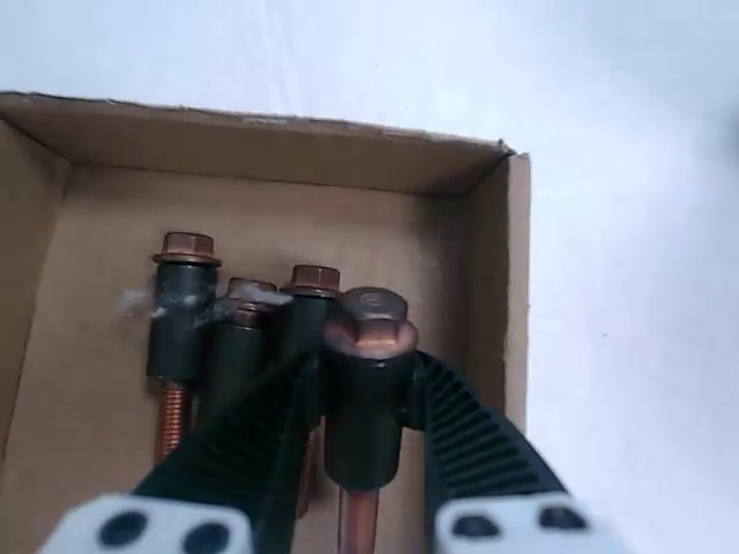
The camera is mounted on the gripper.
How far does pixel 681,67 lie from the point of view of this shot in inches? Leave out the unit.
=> 8.1
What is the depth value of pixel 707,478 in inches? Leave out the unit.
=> 7.0
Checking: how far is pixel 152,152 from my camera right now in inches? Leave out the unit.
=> 6.9
